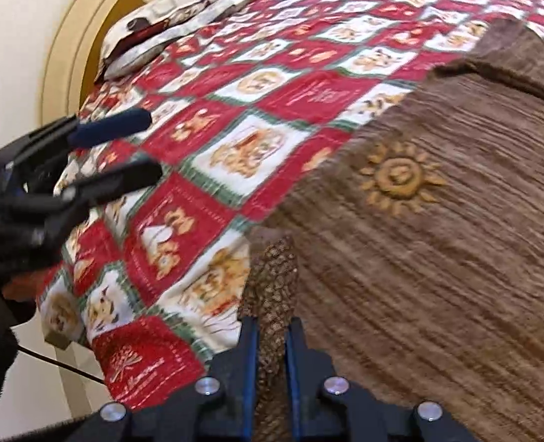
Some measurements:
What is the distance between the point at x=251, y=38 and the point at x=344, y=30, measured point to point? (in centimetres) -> The distance separating the point at x=251, y=38 and the point at x=344, y=30 is roughly 19.0 cm.
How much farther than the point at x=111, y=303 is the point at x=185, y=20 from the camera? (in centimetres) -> The point at x=185, y=20 is more remote from the camera than the point at x=111, y=303 by 61.7 cm.
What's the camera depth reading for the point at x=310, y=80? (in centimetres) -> The point at x=310, y=80 is at a depth of 29.2 cm.
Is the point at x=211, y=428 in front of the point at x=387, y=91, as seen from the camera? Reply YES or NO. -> YES
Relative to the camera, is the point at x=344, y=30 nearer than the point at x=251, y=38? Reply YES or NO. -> YES
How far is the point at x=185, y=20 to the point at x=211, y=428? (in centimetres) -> The real-world distance between the point at x=185, y=20 and the point at x=211, y=428 is approximately 108.4 cm.
